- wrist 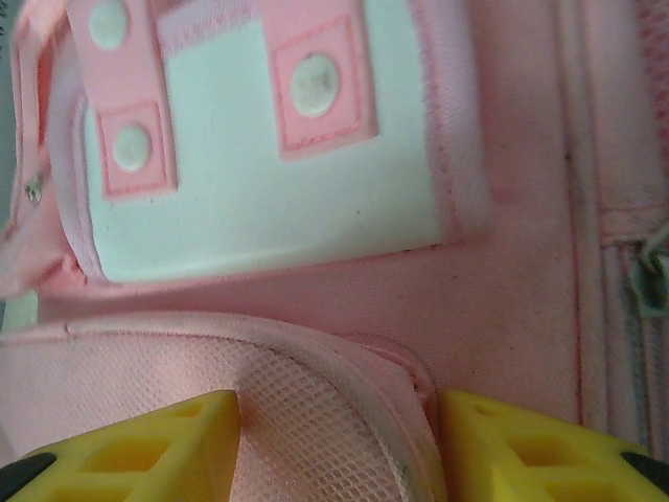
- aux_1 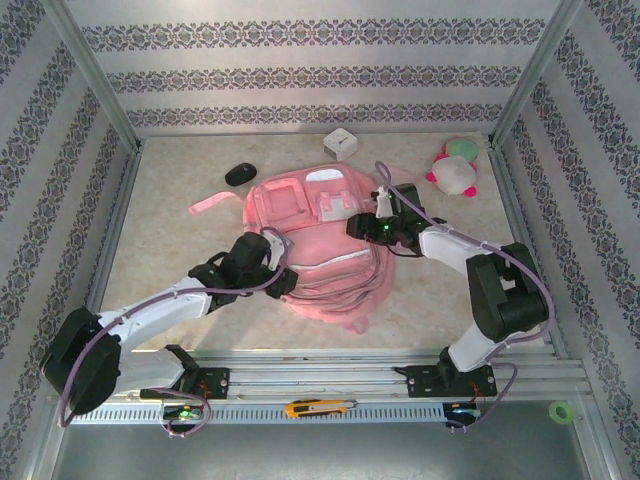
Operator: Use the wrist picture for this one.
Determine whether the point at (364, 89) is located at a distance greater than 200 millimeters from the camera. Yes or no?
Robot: no
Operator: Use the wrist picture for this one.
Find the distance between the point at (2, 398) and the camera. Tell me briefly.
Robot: Seen from the camera, the point at (2, 398) lies at a depth of 137 millimeters.
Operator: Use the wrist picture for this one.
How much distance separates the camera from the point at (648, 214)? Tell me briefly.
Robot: The point at (648, 214) lies at roughly 83 millimeters from the camera.
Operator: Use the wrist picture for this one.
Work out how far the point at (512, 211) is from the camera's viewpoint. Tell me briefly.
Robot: Looking through the camera, the point at (512, 211) is about 93 millimeters away.
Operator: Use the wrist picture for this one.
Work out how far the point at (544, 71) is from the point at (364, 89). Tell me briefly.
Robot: distance from the point at (544, 71) to the point at (364, 89) is roughly 40 millimeters
